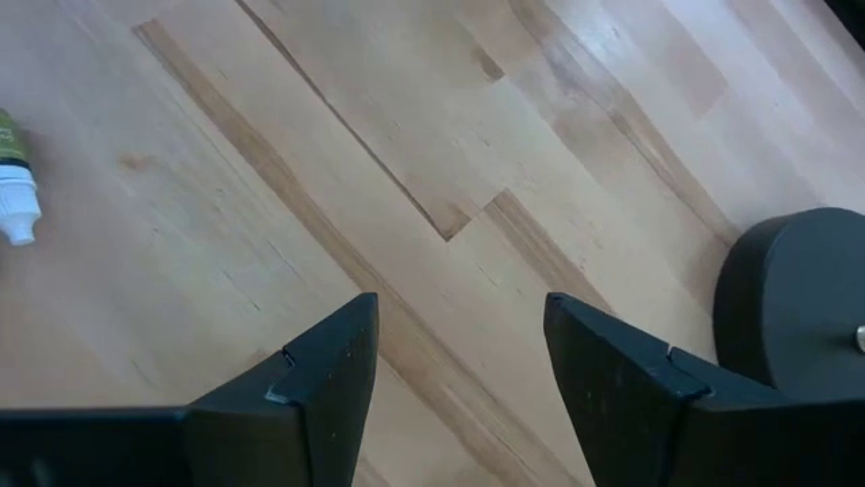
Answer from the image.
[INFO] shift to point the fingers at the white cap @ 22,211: 14.8 cm left; 1.4 cm up
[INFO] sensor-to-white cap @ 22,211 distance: 14.6 cm
